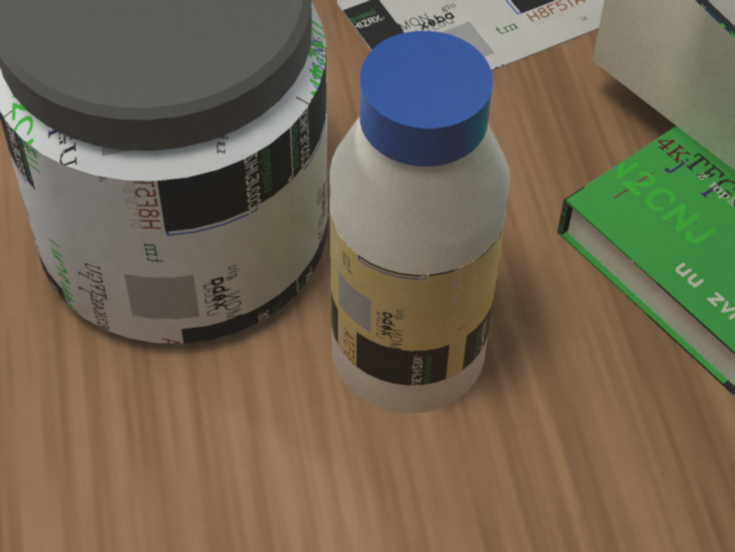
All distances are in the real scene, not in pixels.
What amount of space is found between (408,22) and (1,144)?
14.1 cm

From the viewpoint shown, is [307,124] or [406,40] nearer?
[406,40]

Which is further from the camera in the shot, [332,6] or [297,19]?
[332,6]

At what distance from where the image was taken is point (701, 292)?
0.41 meters

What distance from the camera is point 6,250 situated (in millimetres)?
434

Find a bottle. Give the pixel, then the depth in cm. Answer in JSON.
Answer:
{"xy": [416, 224], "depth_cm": 33.8}

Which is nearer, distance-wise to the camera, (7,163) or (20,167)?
(20,167)

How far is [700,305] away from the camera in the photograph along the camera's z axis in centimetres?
40.5

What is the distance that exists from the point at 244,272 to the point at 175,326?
0.03 m

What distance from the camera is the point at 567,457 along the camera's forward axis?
1.300 ft

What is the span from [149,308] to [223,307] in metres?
0.02

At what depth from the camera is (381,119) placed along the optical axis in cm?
32.1

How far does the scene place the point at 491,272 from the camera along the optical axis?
367 millimetres

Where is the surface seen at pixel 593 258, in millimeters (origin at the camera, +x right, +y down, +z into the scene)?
(68, -5, 435)

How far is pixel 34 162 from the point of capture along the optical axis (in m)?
0.36

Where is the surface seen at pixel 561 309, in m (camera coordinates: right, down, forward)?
(0.057, 0.010, 0.425)

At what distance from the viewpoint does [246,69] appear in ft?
1.13

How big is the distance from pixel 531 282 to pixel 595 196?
32 mm
